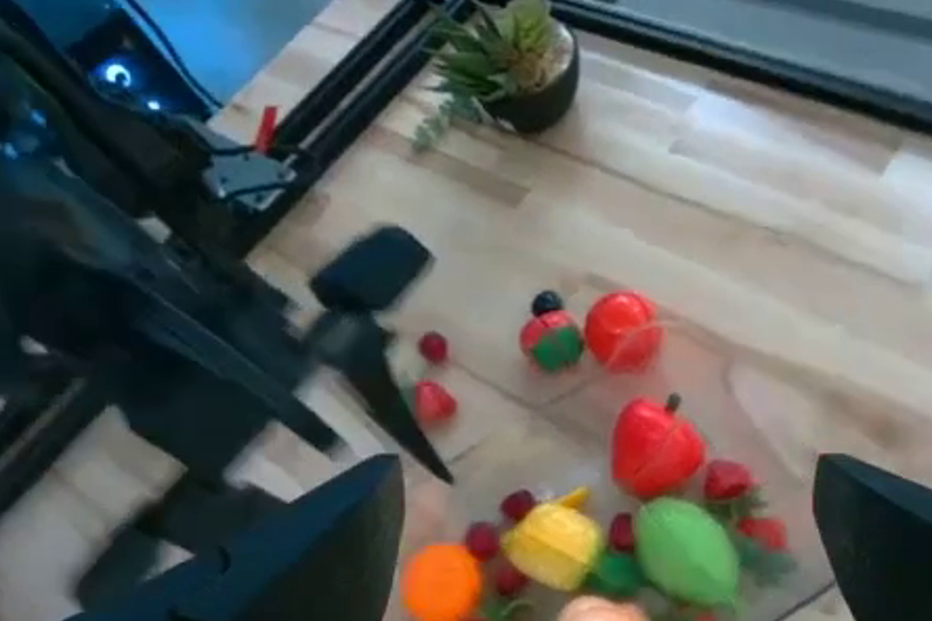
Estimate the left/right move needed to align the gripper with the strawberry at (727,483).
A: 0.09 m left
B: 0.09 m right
B
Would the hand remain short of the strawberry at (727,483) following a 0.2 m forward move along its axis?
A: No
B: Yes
B
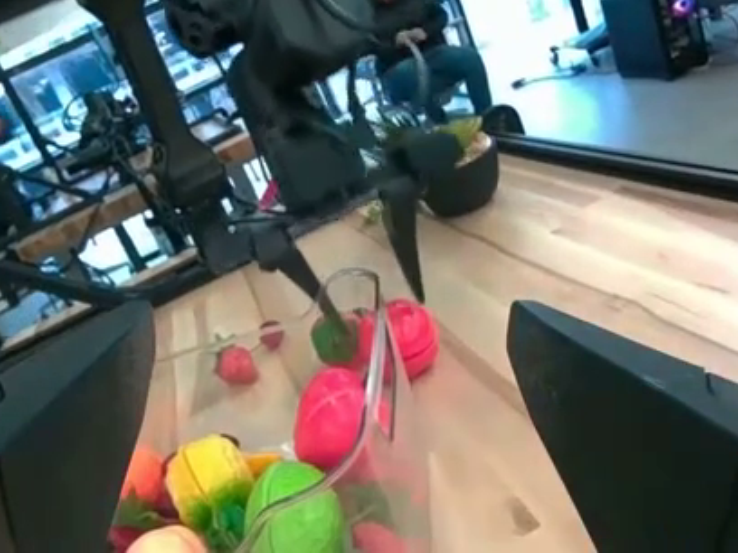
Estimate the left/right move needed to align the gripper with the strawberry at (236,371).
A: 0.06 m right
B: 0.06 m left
B
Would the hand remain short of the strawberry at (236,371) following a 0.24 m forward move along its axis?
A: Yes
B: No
A
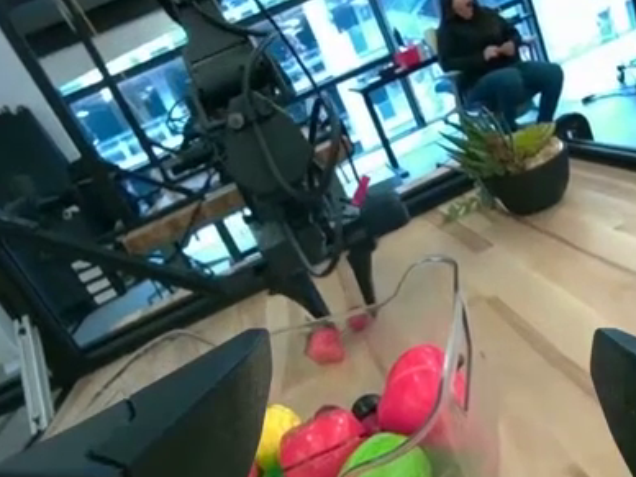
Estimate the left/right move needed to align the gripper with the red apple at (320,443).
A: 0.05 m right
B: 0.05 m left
B
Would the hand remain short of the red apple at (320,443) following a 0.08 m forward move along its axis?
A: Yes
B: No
A
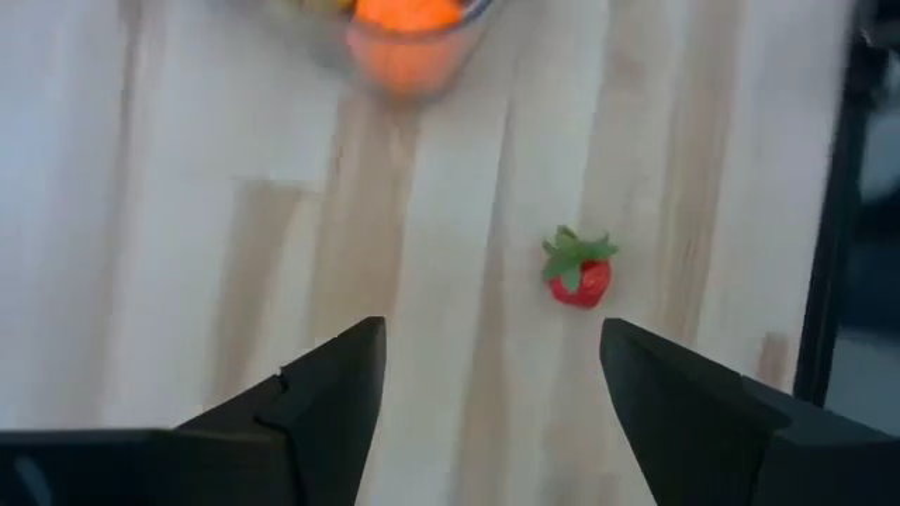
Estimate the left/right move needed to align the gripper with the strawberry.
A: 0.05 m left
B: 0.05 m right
B
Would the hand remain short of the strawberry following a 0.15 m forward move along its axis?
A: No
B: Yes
A
